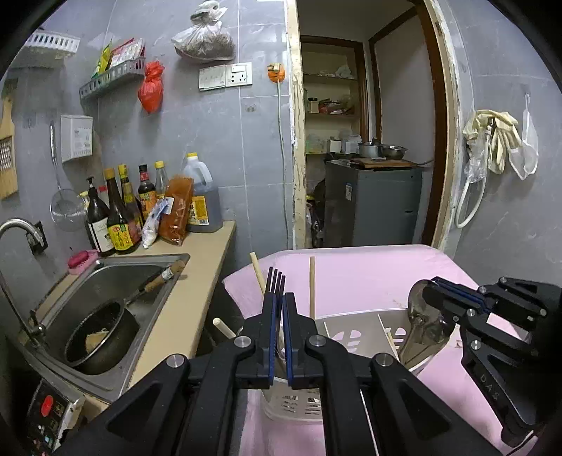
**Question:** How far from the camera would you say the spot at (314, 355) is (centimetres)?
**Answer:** That's 7.6 centimetres.

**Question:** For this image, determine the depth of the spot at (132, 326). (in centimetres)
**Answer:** I'd estimate 35.5 centimetres.

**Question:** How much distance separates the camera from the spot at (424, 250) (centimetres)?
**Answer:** Depth: 49.7 centimetres.

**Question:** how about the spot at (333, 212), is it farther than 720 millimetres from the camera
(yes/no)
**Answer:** yes

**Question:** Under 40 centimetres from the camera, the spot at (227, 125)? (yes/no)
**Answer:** no

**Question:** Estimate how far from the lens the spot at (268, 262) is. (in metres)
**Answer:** The depth is 0.441 metres.

